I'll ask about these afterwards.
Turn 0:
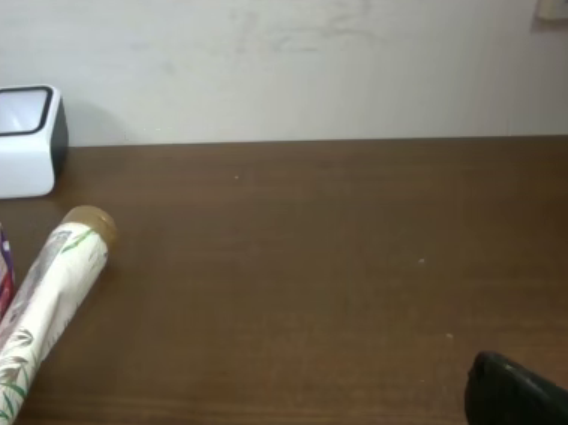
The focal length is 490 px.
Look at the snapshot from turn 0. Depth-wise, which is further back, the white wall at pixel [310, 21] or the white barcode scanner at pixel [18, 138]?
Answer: white wall
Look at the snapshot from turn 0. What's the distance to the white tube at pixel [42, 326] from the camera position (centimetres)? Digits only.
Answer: 27.6
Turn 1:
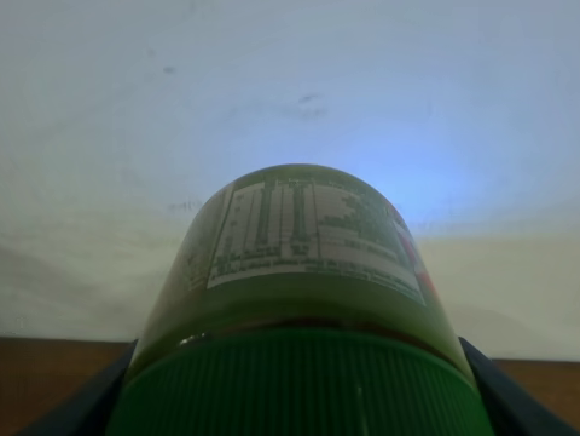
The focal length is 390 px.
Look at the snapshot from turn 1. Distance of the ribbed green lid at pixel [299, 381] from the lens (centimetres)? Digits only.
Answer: 5.4
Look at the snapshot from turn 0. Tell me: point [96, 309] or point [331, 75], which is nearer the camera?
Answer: point [96, 309]
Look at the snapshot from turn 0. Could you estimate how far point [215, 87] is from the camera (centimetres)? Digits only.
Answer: 58.9
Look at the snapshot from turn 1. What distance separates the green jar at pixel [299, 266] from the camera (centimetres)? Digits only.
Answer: 7.1
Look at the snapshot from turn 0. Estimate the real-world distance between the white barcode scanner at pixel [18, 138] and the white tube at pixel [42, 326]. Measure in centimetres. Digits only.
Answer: 27.3
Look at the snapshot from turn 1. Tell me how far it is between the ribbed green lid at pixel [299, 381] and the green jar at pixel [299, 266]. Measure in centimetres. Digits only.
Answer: 2.2
